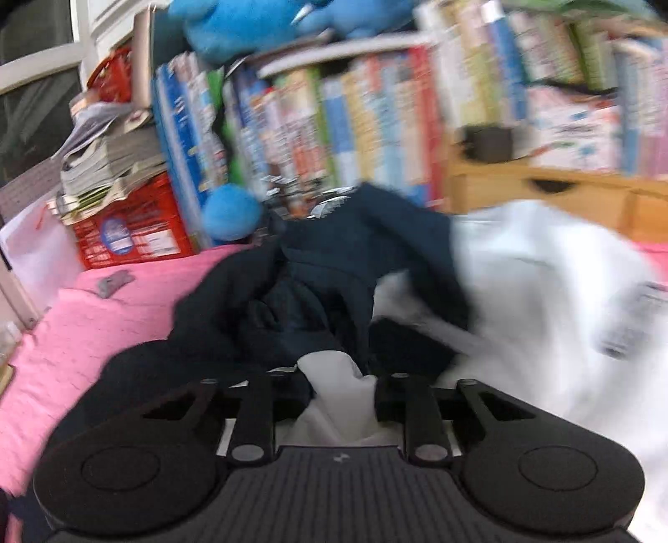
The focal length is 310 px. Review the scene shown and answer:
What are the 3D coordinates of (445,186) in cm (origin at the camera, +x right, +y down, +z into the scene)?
(11.8, -11.5, 32.6)

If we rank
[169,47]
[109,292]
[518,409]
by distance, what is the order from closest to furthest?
[518,409] < [169,47] < [109,292]

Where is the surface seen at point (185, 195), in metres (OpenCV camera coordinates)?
(-0.217, -0.130, 0.386)

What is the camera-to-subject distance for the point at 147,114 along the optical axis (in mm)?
317

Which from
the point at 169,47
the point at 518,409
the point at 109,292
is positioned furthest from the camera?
the point at 109,292

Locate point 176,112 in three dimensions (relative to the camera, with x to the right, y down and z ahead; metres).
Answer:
(-0.213, -0.227, 0.318)

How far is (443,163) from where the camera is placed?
1.024 feet

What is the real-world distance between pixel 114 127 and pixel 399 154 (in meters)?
0.395

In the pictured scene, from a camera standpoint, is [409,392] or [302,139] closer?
[409,392]

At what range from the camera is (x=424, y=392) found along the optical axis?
0.084m

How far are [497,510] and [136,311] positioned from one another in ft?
1.348

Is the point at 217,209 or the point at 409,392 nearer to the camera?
the point at 409,392

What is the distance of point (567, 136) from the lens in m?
0.248

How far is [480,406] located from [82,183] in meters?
0.537

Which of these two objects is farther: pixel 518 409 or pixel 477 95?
pixel 477 95

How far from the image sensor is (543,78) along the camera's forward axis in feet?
0.848

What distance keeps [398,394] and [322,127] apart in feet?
1.158

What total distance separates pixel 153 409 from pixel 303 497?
0.048m

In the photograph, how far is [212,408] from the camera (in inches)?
2.83

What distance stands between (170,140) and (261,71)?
0.151 metres

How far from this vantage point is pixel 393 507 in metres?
0.042

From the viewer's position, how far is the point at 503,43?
0.251 meters

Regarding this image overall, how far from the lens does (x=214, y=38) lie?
0.882 ft
